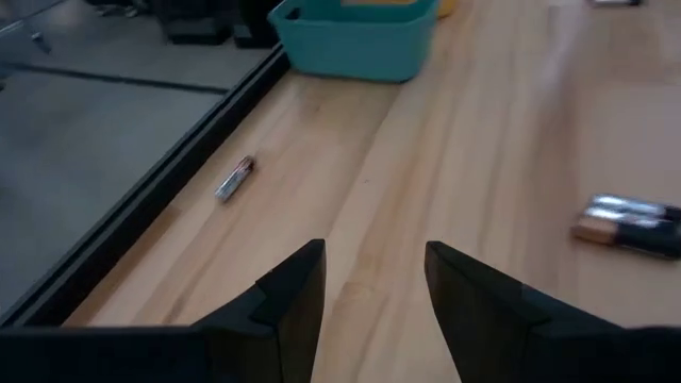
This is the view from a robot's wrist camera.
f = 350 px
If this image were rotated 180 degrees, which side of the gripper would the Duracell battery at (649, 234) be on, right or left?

left

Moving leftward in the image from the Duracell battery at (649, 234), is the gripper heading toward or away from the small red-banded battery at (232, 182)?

toward

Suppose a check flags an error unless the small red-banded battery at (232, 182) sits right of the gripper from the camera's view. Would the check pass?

no

